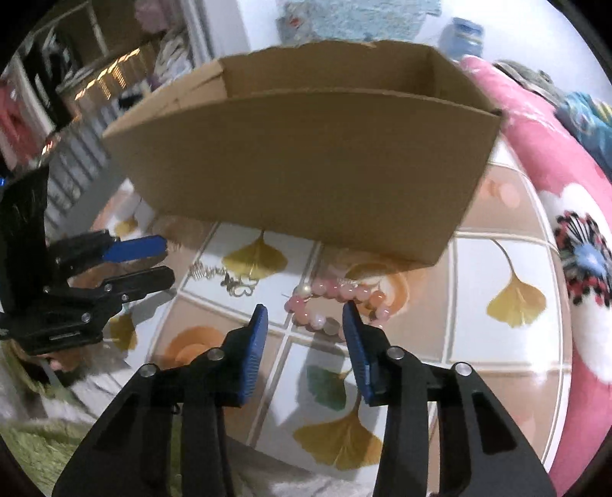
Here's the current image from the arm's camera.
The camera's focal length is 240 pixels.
Determine whether the spot at (x=226, y=373) is located at a distance greater than 5 cm from the camera.
=> Yes
Looking at this photo, would you say the spot at (x=153, y=89) is nearer to the camera than the spot at (x=191, y=162)?
=> No
What distance separates the spot at (x=191, y=162) from the spot at (x=226, y=373) (cm)? Tell me briefly.
=> My estimate is 12.3 cm.
